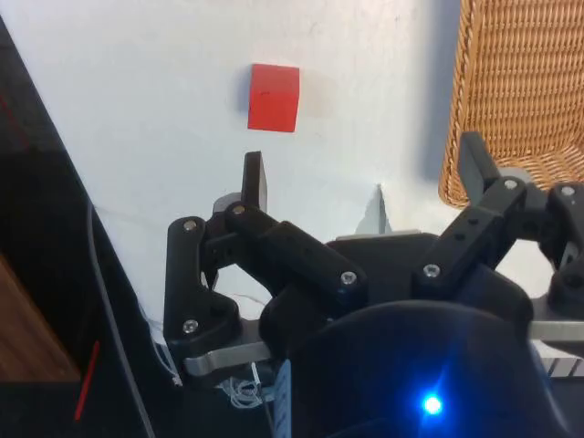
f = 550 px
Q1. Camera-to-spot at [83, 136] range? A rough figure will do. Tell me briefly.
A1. Its depth is about 660 mm.

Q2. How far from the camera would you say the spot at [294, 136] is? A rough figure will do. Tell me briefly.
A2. Roughly 652 mm from the viewpoint.

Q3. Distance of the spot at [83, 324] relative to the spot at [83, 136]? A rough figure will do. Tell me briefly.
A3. Looks like 700 mm.

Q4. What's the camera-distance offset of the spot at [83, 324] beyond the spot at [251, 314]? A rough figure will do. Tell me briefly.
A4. Close to 345 mm.

